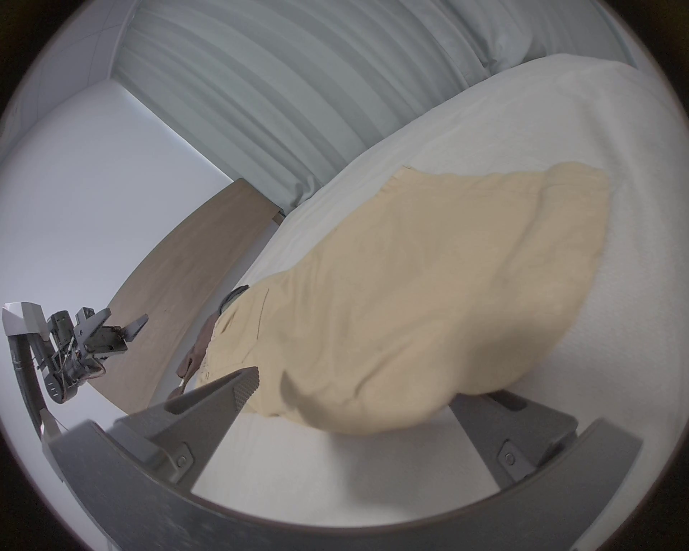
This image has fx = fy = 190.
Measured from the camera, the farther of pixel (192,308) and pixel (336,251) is pixel (192,308).
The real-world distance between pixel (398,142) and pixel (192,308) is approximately one hundred eleven centimetres.
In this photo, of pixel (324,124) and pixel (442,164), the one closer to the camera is pixel (442,164).
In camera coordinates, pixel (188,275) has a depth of seventy-seven centimetres.
